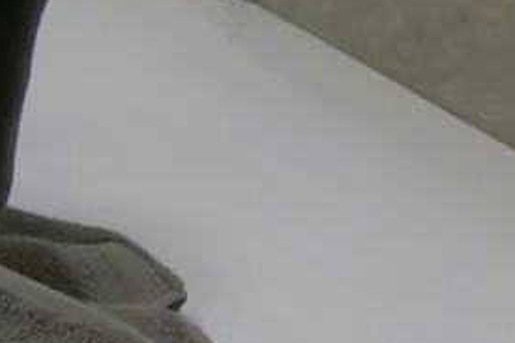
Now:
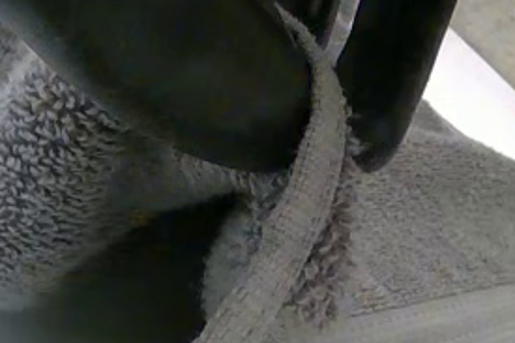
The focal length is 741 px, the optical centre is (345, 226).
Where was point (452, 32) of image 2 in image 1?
[429, 105]
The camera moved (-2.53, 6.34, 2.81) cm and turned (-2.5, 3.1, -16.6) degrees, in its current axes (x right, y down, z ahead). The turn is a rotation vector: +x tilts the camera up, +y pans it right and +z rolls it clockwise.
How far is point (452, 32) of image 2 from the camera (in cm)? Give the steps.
In image 1: (429, 105)
Lens distortion: small
Corrected for the turn = (429, 105) rotated by (2.5, -3.1, 16.6) degrees = (425, 96)
Parallax in y = 96 - 32 = 64 px
Pixels from centre = 96 - 226 = -130 px
Depth = (focal length * move down - pixels from centre * move ahead) / parallax = (741 * 6.34 - (-130) * 2.81) / 64 = (4697.94 - (-365.3)) / 64 = 5063.24 / 64 = 79.1 cm
